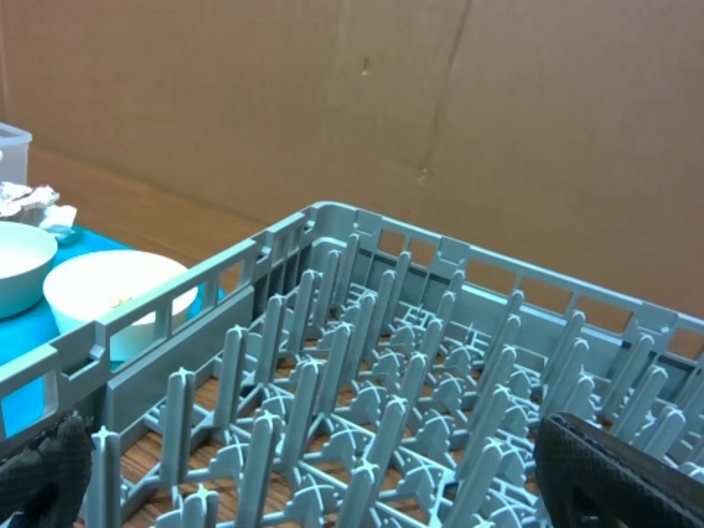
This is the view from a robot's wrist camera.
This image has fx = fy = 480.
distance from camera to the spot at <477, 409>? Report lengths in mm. 384mm
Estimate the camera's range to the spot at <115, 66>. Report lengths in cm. 72.2cm
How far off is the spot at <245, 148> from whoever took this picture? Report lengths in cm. 68.0cm
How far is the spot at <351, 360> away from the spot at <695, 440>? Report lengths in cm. 29.2cm
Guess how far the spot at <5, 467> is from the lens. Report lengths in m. 0.066m
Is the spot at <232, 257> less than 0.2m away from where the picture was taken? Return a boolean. false
